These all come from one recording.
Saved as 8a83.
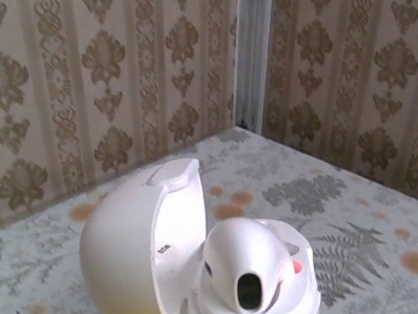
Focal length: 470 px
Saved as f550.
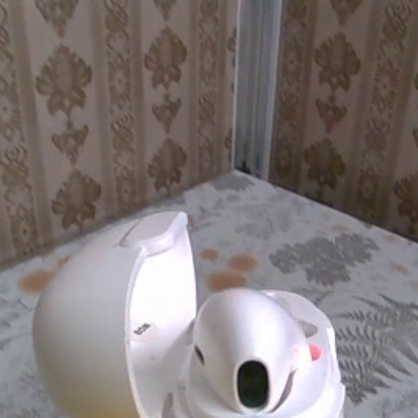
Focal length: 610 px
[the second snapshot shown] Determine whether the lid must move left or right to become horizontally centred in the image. Right
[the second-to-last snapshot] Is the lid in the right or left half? Left
